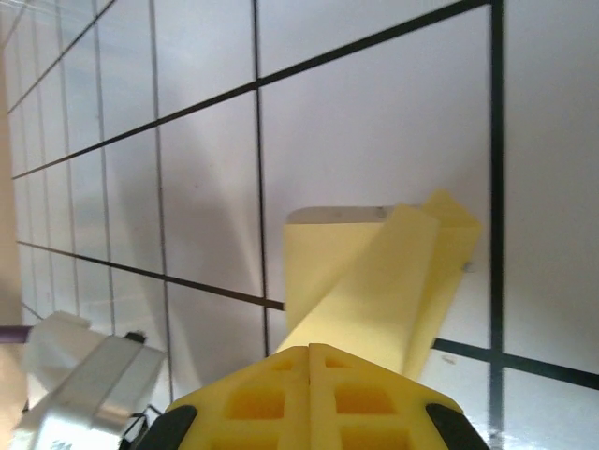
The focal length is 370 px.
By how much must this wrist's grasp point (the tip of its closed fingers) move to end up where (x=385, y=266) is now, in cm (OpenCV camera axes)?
(2.5, -2.3, 2.2)

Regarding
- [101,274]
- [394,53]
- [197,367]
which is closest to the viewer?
[394,53]

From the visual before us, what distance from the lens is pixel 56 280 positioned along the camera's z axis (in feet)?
1.43

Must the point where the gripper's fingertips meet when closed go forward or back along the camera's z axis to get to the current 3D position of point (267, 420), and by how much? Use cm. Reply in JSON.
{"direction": "back", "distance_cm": 3.4}

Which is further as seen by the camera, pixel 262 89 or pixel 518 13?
pixel 262 89

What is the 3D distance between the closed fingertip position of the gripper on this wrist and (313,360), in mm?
14

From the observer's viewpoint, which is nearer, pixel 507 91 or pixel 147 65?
pixel 507 91

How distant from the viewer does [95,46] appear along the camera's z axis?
302 mm

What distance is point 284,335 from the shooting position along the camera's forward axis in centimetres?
16.5

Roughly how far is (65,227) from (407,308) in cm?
40.0

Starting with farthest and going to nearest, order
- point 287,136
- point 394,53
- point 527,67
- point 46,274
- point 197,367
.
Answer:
point 46,274, point 197,367, point 287,136, point 394,53, point 527,67

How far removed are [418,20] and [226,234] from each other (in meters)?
0.13

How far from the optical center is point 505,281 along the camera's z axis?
0.10m

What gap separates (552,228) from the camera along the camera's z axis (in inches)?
3.67

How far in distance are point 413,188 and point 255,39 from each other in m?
0.10

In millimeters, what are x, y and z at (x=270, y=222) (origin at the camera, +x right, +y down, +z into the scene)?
(-13, -3, 167)

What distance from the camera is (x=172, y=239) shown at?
0.23 metres

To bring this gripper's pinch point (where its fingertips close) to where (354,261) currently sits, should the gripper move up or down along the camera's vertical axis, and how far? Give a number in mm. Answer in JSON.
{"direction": "up", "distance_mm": 23}

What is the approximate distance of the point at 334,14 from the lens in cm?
13.5

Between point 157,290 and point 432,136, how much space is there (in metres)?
0.21

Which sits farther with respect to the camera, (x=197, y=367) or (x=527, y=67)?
(x=197, y=367)

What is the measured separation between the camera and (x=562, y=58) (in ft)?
0.29

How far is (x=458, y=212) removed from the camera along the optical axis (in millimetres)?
109

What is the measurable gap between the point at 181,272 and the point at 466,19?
0.19 m

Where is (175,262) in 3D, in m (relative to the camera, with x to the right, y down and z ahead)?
(-0.077, 0.021, 0.230)

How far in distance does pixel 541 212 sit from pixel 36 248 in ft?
1.91

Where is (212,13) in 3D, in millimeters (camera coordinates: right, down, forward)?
(-44, -110, 187)
